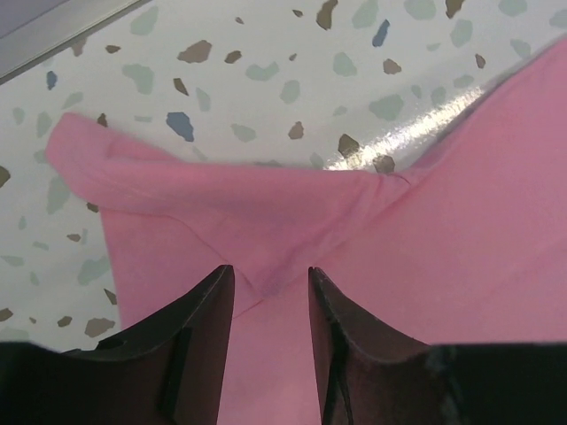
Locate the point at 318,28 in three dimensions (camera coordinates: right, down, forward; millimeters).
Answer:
(17, -110, 201)

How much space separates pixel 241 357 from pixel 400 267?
0.379 feet

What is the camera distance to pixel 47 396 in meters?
0.037

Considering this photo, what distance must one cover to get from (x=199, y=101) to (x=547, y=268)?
235 mm

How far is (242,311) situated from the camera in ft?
0.712

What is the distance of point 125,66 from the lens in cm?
20.7

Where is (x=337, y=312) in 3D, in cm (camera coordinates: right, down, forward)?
(1.3, 2.6, 9.3)

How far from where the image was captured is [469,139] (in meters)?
0.204

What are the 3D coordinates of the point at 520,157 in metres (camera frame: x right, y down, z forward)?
(0.138, -0.035, 0.204)

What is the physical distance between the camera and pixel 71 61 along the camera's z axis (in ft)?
0.681

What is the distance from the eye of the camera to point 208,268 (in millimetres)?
216

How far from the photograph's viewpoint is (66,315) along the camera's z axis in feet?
0.726

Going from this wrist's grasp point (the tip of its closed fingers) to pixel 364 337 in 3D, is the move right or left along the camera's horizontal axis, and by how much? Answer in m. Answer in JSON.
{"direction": "right", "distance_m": 0.025}

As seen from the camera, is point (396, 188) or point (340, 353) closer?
point (340, 353)

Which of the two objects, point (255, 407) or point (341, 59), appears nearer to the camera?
point (341, 59)

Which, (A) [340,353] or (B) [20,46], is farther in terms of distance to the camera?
(B) [20,46]

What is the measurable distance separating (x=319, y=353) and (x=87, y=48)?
220 millimetres

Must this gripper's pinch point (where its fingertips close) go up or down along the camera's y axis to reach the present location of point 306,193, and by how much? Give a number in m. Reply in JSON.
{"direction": "up", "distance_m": 0.038}

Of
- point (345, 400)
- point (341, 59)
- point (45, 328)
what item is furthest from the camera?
point (45, 328)

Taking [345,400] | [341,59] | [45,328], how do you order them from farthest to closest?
[45,328] → [341,59] → [345,400]

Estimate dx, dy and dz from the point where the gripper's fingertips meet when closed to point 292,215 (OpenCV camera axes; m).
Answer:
(0.010, -0.024, 0.063)

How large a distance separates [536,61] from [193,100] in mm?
203

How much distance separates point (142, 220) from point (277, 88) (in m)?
0.116

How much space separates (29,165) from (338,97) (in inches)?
7.71

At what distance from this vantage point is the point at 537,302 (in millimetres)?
211

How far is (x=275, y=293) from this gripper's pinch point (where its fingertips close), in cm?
7.2

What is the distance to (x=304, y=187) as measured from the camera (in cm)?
20.9
